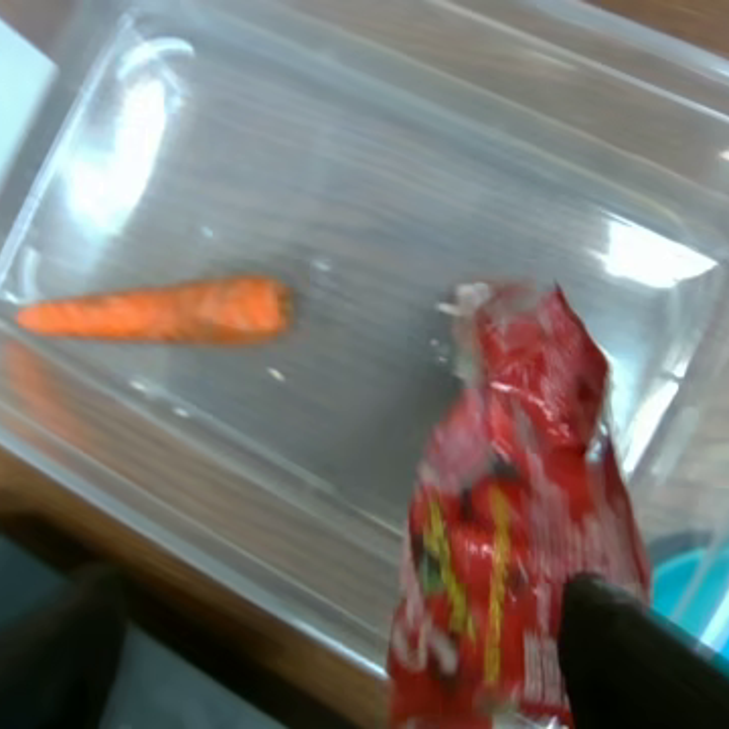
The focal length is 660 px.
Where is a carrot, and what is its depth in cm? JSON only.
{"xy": [231, 310], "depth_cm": 26.8}
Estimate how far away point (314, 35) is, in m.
0.29
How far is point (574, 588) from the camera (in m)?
0.09
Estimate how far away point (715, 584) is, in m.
0.17
